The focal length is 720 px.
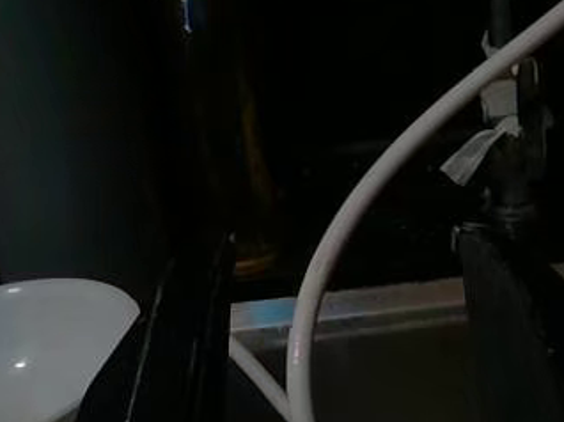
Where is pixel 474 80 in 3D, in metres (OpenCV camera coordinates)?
(0.102, -0.070, 0.383)

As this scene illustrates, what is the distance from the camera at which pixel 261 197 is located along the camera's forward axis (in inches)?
20.79

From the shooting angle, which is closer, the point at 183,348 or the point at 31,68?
the point at 183,348

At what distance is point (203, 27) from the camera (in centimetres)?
47.4

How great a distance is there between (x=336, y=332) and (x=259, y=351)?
0.173 feet

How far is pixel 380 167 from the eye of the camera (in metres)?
0.385

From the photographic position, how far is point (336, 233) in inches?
14.61

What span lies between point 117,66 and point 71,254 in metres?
0.126

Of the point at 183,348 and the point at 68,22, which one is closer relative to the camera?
the point at 183,348

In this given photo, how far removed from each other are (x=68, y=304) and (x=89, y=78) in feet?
0.453

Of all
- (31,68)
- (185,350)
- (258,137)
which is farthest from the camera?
(258,137)

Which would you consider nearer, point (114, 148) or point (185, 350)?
point (185, 350)

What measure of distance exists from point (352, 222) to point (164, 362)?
301 mm

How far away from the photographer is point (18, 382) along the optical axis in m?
0.400

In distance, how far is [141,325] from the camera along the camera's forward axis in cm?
8.4

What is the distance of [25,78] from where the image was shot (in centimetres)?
43.2

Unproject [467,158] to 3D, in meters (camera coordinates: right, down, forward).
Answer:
(0.124, -0.036, 0.491)

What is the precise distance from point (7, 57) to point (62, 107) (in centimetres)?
4.3

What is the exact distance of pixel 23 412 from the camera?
0.388 m

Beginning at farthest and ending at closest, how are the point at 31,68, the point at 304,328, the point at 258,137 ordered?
the point at 258,137
the point at 31,68
the point at 304,328

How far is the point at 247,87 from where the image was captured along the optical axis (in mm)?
497

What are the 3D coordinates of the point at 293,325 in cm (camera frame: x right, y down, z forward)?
(0.5, 5.3, 35.3)

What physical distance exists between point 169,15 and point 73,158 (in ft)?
0.367
